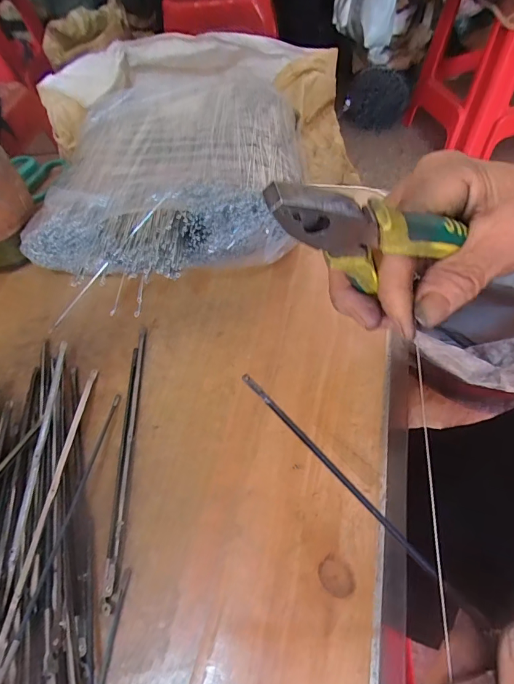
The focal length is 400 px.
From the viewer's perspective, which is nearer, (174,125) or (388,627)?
(388,627)

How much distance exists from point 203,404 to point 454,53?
186.1 centimetres

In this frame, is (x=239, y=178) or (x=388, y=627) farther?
(x=239, y=178)

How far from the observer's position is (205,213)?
298 millimetres

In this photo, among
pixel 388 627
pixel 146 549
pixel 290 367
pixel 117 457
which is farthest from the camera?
pixel 290 367

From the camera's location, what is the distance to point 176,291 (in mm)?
339

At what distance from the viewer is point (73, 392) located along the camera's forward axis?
297 millimetres

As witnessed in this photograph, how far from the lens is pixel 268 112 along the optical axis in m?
0.364

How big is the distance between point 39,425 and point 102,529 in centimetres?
8.3

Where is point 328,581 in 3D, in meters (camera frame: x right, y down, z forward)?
(0.039, 0.132, 0.218)

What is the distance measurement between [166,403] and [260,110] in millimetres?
275

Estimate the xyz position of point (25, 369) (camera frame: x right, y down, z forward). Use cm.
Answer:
(-18.3, 2.2, 31.4)

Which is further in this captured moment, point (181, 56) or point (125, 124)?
point (181, 56)

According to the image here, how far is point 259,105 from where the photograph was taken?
0.366 m

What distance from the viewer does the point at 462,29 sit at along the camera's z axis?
1.527m

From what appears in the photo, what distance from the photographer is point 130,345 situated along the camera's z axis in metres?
0.314

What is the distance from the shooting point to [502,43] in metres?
1.106

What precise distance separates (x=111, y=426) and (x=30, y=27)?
2.684 meters

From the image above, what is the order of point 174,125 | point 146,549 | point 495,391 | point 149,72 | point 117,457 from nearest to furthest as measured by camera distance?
point 146,549 → point 117,457 → point 174,125 → point 495,391 → point 149,72

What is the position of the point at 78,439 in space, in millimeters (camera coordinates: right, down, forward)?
(-124, 68, 275)

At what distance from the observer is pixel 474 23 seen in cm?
148.7

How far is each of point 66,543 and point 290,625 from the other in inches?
5.35

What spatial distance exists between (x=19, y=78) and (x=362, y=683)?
2.607m
